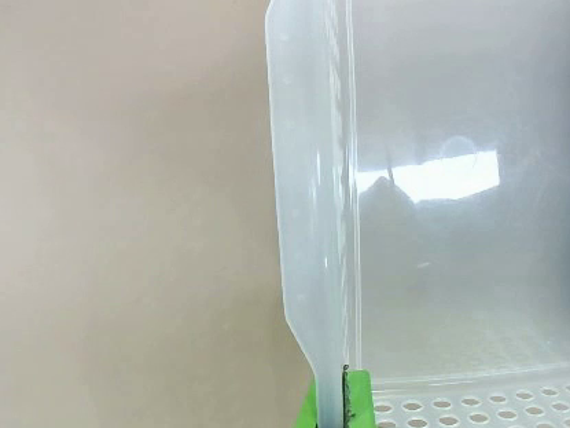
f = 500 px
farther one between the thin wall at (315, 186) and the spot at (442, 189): spot at (442, 189)
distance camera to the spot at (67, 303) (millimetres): 234
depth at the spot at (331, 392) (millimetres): 114
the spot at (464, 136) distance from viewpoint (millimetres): 203
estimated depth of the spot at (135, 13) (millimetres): 210
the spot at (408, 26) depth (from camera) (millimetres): 196
